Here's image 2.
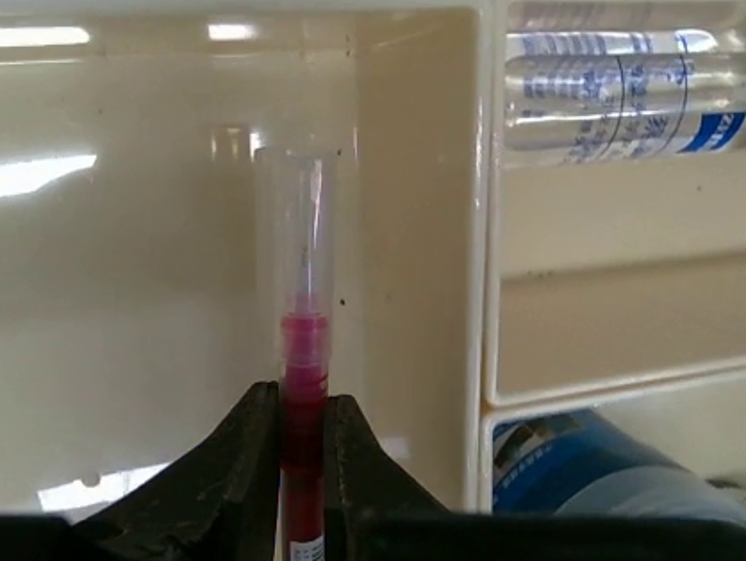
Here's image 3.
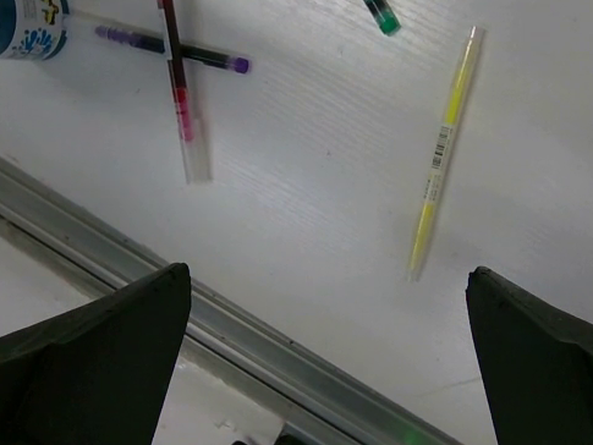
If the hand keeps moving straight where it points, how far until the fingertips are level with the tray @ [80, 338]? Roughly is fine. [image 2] 0.03m
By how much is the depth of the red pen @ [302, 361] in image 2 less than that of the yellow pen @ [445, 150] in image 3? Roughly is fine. 0.14m
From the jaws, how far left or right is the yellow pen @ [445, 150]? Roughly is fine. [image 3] 0.06m right
